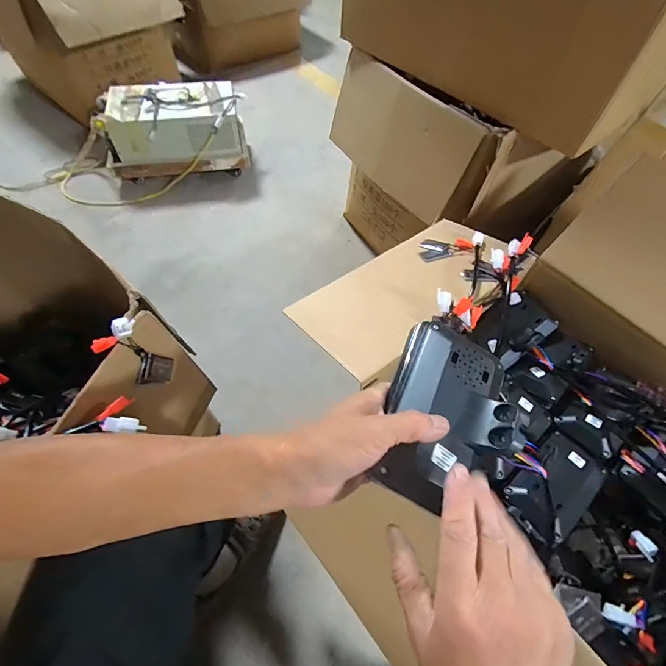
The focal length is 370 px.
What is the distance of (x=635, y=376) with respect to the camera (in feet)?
2.016

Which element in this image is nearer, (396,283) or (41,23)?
(396,283)

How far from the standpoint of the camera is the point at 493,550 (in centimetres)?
24.0

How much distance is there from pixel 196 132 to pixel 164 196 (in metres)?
0.249

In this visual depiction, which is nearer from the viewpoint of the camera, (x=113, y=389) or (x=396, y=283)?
(x=113, y=389)

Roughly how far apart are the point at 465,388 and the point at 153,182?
1.365 metres

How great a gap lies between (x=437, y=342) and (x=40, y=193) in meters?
1.639

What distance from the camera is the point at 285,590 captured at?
0.715m

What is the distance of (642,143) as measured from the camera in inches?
26.16

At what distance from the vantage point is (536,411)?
57.6cm

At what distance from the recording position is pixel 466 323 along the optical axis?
1.798 feet

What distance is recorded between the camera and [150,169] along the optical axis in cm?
128.5

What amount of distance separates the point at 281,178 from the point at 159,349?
1171mm

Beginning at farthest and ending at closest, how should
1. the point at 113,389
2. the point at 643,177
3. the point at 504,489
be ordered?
the point at 643,177 → the point at 504,489 → the point at 113,389

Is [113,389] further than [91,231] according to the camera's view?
No

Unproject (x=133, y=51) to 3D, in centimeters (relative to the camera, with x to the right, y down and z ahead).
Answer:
(-73.6, -104.1, 136.2)

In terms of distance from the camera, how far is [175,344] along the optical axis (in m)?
0.491

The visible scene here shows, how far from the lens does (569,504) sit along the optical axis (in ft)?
1.671

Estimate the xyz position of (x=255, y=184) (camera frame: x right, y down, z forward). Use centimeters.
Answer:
(-29.7, -56.8, 140.8)

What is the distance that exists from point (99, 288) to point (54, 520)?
0.472m

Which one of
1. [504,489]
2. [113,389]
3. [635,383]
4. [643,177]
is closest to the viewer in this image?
[113,389]

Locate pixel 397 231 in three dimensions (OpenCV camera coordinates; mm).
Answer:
(176, -276, 1001)

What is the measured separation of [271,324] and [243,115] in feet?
3.489
